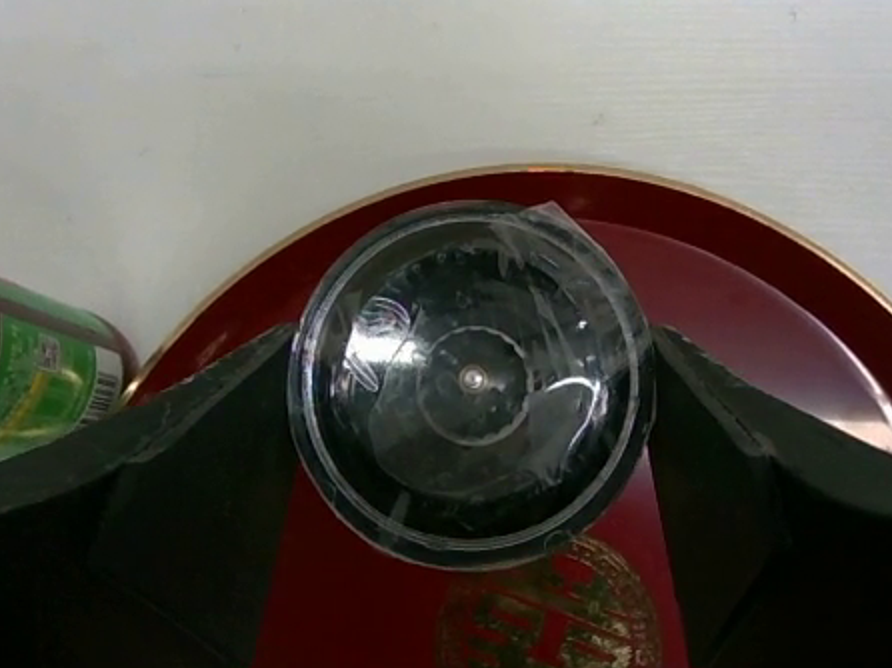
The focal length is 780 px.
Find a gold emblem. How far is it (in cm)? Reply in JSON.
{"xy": [549, 641], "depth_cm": 24.2}
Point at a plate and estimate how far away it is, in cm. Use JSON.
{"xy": [373, 637], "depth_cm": 24.3}
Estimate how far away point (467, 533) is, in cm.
12.6
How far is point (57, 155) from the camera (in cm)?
29.0
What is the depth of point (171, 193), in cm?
28.6
